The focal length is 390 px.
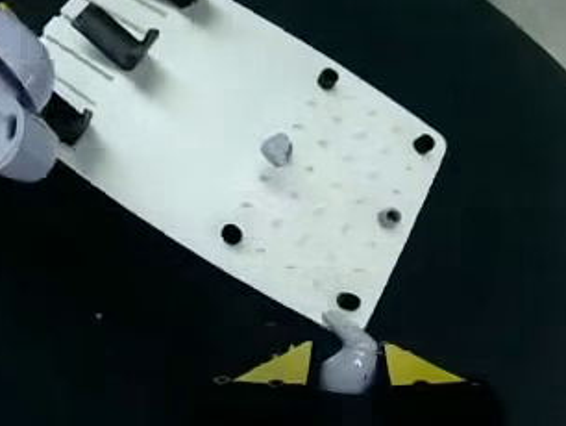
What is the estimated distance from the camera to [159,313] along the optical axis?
223 mm

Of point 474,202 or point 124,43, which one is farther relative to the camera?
point 474,202

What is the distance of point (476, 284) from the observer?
0.262m

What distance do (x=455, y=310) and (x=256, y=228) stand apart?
0.153 metres

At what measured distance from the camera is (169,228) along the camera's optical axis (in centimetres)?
22.5

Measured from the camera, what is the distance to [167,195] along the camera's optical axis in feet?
0.745

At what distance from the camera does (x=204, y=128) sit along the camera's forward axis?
9.29 inches

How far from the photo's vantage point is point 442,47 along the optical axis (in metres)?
0.289

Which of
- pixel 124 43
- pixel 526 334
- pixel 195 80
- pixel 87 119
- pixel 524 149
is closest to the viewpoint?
pixel 87 119

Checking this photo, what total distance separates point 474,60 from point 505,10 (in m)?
1.505

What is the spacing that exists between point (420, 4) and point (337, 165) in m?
0.180

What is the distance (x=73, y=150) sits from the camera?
0.220 metres

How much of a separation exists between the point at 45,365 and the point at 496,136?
1.244ft

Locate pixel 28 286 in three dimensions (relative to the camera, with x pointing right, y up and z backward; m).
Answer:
(-0.166, -0.047, -0.210)

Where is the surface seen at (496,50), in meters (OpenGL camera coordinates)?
(0.196, 0.153, -0.303)

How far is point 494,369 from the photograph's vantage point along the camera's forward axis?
0.254 metres

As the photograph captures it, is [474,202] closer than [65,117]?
No
